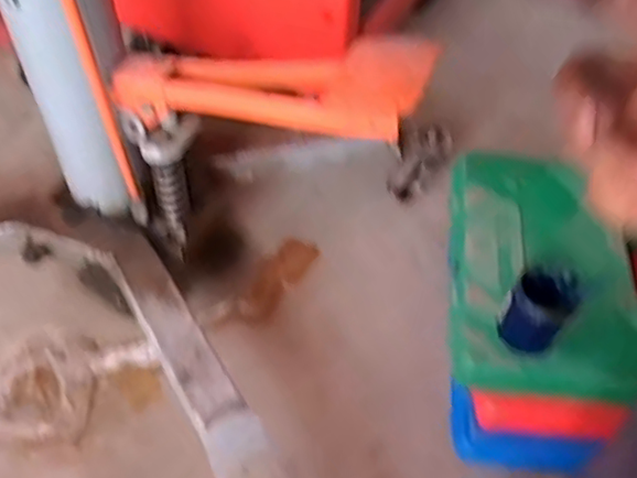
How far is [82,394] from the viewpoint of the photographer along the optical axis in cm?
82.6

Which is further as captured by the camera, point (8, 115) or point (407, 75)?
point (8, 115)

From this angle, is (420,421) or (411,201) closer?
(420,421)

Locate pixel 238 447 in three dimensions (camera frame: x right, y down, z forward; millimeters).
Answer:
(-78, 205, 668)

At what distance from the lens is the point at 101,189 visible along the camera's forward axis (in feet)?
2.649

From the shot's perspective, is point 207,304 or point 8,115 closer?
point 207,304

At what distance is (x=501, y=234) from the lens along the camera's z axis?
2.406 feet

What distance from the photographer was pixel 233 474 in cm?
66.1

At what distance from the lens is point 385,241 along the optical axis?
977 mm

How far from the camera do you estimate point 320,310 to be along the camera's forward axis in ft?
3.013

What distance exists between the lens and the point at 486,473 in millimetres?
773

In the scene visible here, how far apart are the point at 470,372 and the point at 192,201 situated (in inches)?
15.46

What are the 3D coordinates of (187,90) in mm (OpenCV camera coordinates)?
(-128, -146, 668)

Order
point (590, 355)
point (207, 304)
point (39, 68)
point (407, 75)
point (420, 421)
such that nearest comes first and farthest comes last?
point (407, 75) → point (590, 355) → point (39, 68) → point (420, 421) → point (207, 304)

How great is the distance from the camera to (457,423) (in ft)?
2.549

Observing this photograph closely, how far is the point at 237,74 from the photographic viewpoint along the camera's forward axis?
2.157ft

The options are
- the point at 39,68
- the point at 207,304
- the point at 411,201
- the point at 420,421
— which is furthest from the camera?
the point at 411,201

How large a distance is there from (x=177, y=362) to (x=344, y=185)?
39.2 centimetres

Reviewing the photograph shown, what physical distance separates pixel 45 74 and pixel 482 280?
515 mm

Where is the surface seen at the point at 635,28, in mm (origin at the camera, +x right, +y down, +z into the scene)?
(124, -83, 266)

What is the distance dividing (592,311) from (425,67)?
0.945ft

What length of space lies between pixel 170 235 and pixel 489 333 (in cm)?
39.2

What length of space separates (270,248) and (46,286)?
30.4cm
